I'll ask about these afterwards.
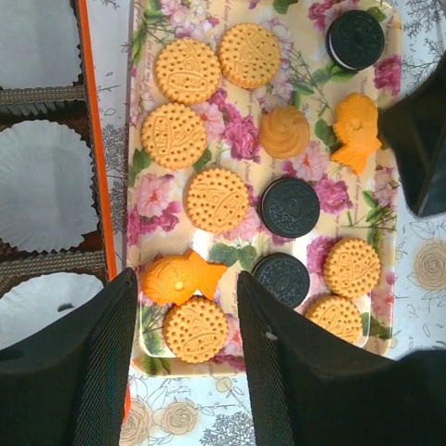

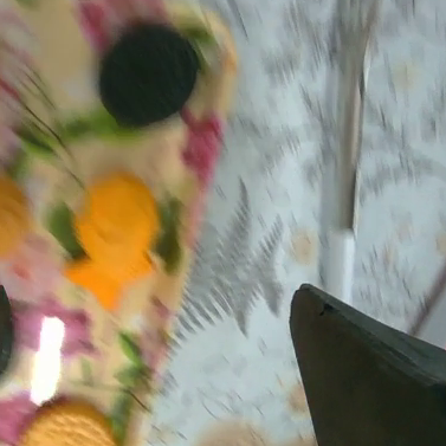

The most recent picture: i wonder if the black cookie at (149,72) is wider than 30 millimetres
Yes
